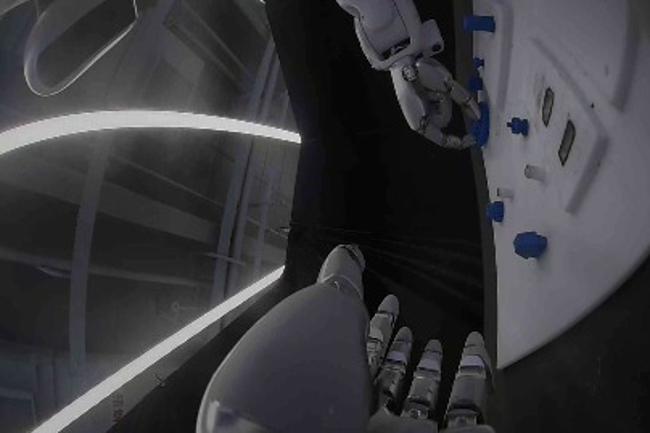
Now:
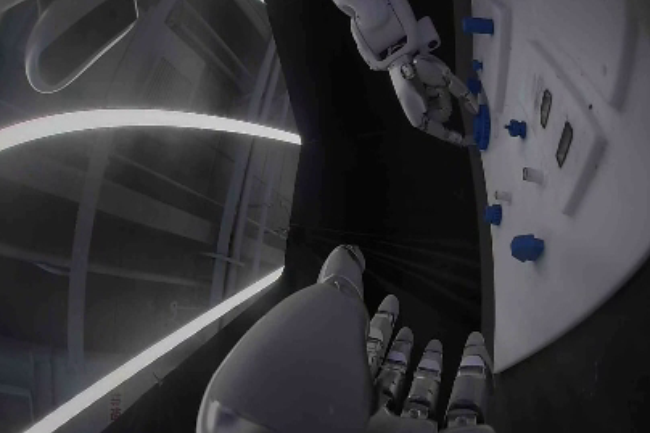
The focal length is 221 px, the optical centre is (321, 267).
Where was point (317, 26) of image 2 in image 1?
[316, 24]
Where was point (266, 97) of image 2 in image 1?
[265, 96]
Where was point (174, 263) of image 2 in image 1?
[175, 263]
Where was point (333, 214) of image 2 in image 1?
[334, 213]
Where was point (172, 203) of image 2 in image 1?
[173, 204]
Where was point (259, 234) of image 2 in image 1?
[260, 233]
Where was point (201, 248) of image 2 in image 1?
[202, 248]
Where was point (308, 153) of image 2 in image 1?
[308, 152]
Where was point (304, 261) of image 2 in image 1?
[306, 260]
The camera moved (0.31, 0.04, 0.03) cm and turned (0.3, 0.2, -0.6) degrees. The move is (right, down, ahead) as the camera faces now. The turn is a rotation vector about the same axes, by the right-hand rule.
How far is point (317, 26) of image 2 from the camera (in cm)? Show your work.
Match in image 1: (316, 24)
Lens distortion: too large to triangulate
Depth by eye ≈ 98.3 cm
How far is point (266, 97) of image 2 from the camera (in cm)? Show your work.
Match in image 1: (265, 96)
Lens distortion: too large to triangulate
Depth by eye ≈ 284.8 cm
